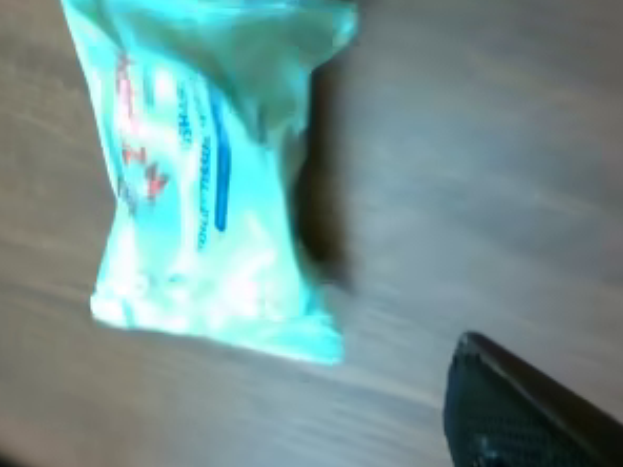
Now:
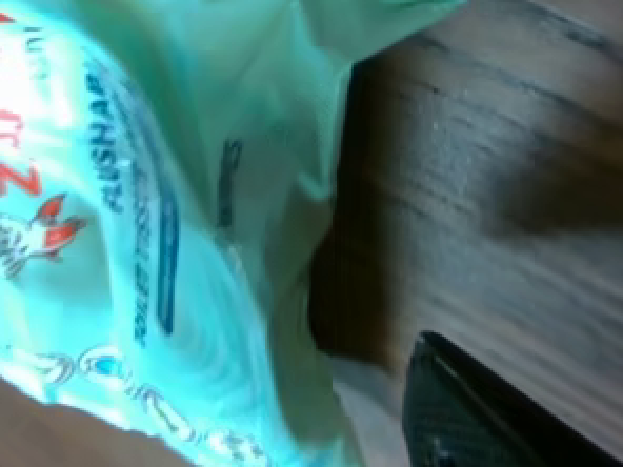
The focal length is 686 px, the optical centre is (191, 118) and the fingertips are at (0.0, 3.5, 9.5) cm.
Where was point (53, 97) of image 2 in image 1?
[156, 103]
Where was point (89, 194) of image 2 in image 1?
[173, 157]
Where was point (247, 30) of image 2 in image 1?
[259, 55]
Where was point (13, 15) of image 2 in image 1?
[137, 60]
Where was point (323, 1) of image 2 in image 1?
[294, 35]
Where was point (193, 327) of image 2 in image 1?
[239, 218]
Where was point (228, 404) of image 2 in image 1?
[260, 268]
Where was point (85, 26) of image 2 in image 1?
[177, 59]
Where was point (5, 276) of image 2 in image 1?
[127, 212]
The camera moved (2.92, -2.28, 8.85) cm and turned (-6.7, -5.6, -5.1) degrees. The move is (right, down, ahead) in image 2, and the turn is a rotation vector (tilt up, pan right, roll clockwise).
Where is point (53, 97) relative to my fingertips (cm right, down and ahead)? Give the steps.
In image 1: (156, 103)
Lens distortion: small
Corrected for the turn = (156, 103) rotated by (6.7, 5.6, 5.1) degrees = (228, 22)
Disparity in x = 228 - 53 = 175 px
Pixels from centre = 228 - 191 = 37 px
Depth = (focal length * move right - pixels from centre * move ahead) / disparity = (686 * 2.92 - 37 * 8.85) / 175 = (2003.12 - 327.45) / 175 = 1675.67 / 175 = 9.6 cm
Right of the camera = (x - centre x) * depth / focal length = (53 - 191) * 9.6 / 686 = -1.9 cm
Down from the camera = (y - centre y) * depth / focal length = (97 - 118) * 9.6 / 686 = -0.3 cm
From the fingertips = (right, down, depth) - fingertips = (-1.9, -0.3, 9.6) - (0.0, 3.5, 9.5) = (-1.9, -3.8, 0.1) cm
Would closing now pinch that exact spot? no
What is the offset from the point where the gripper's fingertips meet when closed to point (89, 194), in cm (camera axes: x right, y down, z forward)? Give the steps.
In image 1: (173, 157)
Lens distortion: small
Corrected for the turn = (173, 157) rotated by (6.7, 5.6, 5.1) degrees = (240, 78)
Disparity in x = 240 - 89 = 151 px
Pixels from centre = 240 - 191 = 49 px
Depth = (focal length * move right - pixels from centre * move ahead) / disparity = (686 * 2.92 - 49 * 8.85) / 151 = (2003.12 - 433.65) / 151 = 1569.47 / 151 = 10.4 cm
Right of the camera = (x - centre x) * depth / focal length = (89 - 191) * 10.4 / 686 = -1.5 cm
Down from the camera = (y - centre y) * depth / focal length = (194 - 118) * 10.4 / 686 = 1.2 cm
From the fingertips = (right, down, depth) - fingertips = (-1.5, 1.2, 10.4) - (0.0, 3.5, 9.5) = (-1.5, -2.3, 0.9) cm
Would closing now pinch that exact spot? no
